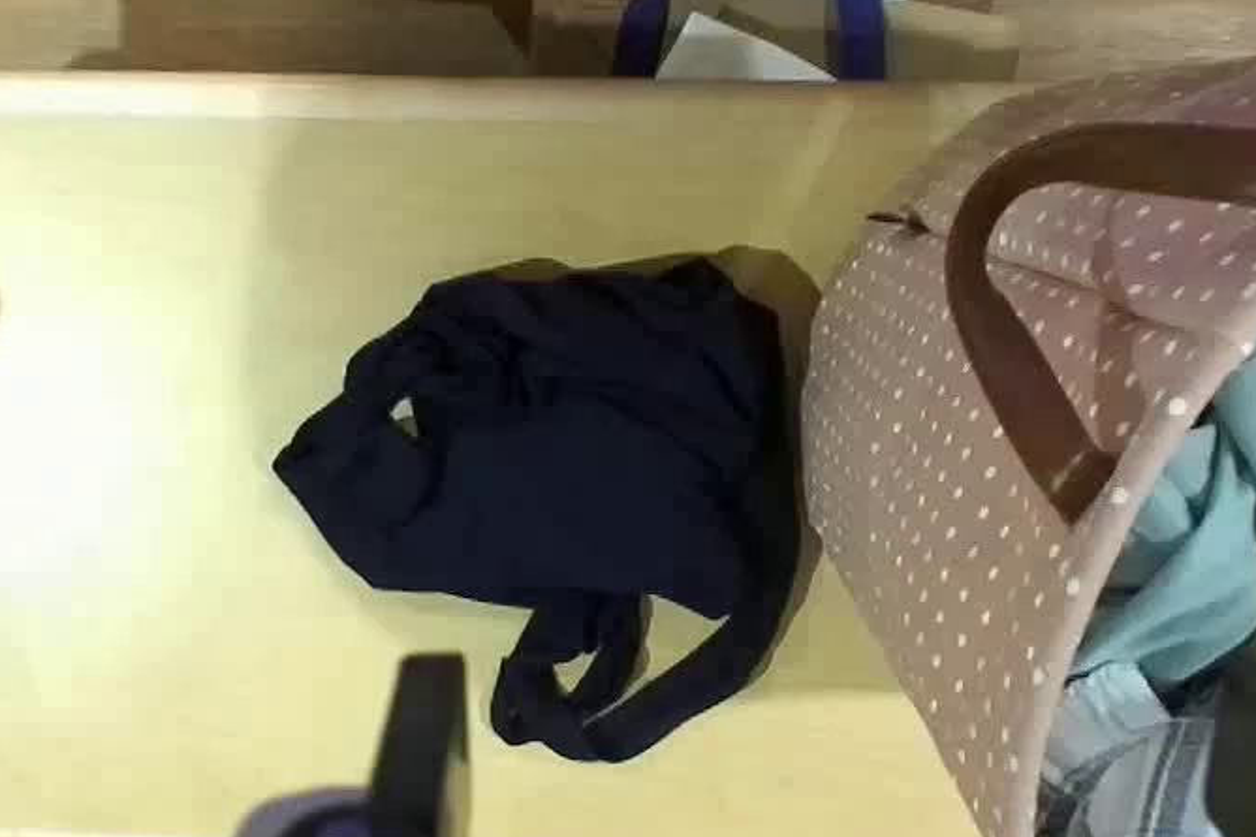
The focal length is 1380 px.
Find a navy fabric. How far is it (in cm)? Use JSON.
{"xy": [578, 489], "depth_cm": 78.2}
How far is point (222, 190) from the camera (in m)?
0.812
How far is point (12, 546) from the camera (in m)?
0.880
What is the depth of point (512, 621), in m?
0.871
